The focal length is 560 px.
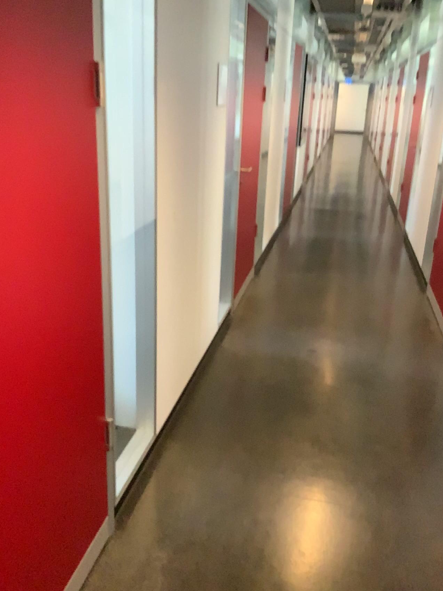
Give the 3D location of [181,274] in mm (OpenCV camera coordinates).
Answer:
(-191, -101, 2641)

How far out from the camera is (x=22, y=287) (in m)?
1.28

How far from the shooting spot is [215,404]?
297cm

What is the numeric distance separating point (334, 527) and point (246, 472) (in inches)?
17.6

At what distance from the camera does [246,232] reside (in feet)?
14.0

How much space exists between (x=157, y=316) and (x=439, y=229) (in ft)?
10.1

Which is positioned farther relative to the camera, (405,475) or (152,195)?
(405,475)

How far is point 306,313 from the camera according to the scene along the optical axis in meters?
4.26

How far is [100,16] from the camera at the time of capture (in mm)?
1512

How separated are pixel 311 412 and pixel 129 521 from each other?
3.80 ft

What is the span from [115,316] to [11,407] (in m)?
0.59

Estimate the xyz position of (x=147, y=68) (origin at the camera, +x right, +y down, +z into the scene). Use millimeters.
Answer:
(-258, -790, 1915)

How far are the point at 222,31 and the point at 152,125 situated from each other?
39.6 inches

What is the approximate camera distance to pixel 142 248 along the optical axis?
198 cm

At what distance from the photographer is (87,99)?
1.51 meters

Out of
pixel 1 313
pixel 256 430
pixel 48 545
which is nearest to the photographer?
pixel 1 313

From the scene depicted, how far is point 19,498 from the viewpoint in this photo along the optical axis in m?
1.39

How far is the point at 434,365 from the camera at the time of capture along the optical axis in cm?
354

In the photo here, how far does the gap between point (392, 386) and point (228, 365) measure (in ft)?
3.16

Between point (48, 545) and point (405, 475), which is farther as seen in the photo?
point (405, 475)

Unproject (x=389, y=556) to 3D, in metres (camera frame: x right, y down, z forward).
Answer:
(0.61, 0.94, 2.05)

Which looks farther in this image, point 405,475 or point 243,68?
point 243,68

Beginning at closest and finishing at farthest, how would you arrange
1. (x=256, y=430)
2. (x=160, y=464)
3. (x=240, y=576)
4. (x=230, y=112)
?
(x=240, y=576) → (x=160, y=464) → (x=256, y=430) → (x=230, y=112)
